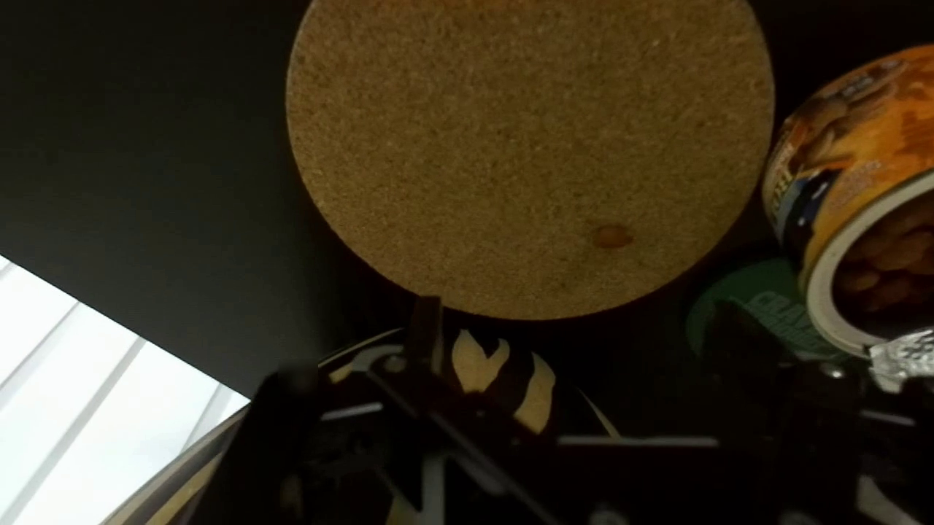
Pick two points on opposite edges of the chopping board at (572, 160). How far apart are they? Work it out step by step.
Physical size ≈ 17.8 cm
Endpoints: (295, 160), (763, 160)
Apparent size = 763 − 295 = 468 px
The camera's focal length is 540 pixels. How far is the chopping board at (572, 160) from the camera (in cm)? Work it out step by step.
Distance = focal length × physical size / apparent size = 540 × 17.8 / 468 = 20.5 cm
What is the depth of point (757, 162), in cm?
19.3
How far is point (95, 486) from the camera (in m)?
0.837
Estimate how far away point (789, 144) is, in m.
0.180
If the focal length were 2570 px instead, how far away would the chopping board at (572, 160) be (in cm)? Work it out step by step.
Distance = focal length × physical size / apparent size = 2570 × 17.8 / 468 = 97.7 cm
